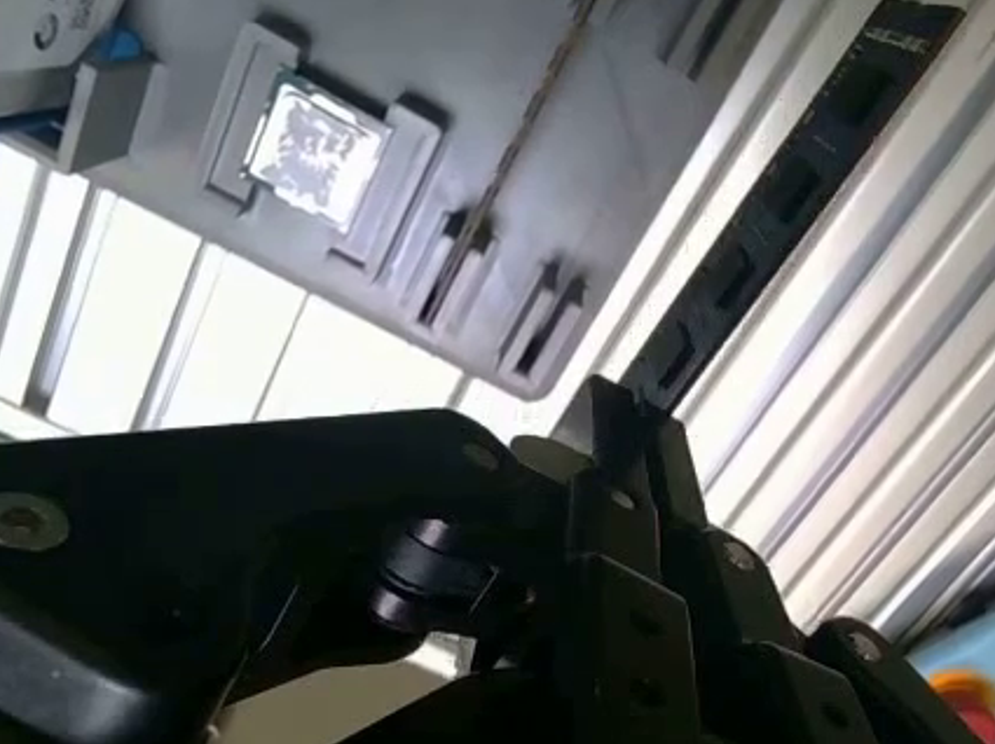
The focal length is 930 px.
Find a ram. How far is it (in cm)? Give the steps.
Position in the image: (780, 190)
Endpoints: (642, 395), (925, 5)
Size in pixels = √((925 − 642)² + (395 − 5)²) = 482 px
Actual size ≈ 7.1 cm
Depth = focal length × actual size ÷ size in pixels = 930 × 7.1 ÷ 482 = 13.7 cm
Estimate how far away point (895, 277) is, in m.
0.322
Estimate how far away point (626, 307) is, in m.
0.326
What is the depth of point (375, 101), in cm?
28.5
